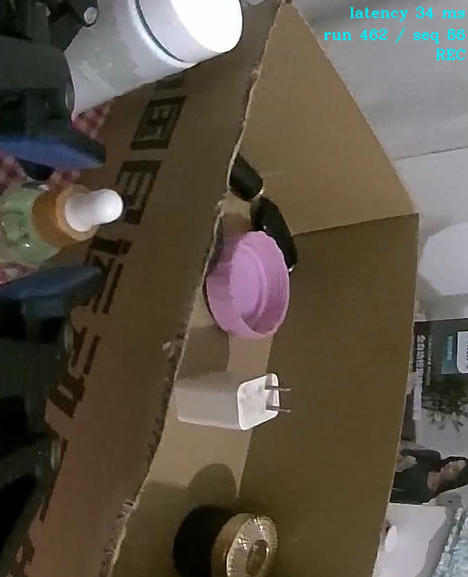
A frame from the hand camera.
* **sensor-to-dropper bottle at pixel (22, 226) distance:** 15.0cm
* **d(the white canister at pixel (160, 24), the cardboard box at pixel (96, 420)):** 15.5cm
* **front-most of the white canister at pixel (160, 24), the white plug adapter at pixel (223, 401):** the white canister
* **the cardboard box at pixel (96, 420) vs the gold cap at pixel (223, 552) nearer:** the cardboard box
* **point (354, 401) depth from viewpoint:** 36.0cm
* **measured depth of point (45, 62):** 8.1cm
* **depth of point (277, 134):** 34.0cm
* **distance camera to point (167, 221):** 20.8cm
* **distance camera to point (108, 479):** 16.3cm
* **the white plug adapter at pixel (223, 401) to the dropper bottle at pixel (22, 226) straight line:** 18.7cm
